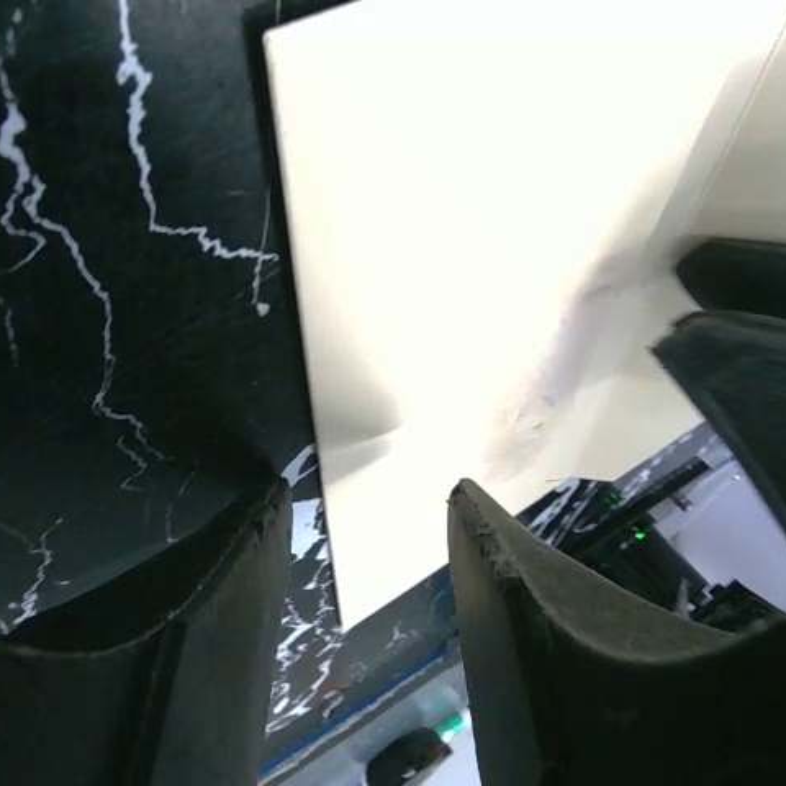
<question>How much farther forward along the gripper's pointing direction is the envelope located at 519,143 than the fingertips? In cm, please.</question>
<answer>2 cm</answer>
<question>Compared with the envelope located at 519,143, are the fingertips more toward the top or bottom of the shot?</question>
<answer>Bottom</answer>
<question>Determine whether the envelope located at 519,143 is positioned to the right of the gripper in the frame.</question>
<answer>Yes</answer>
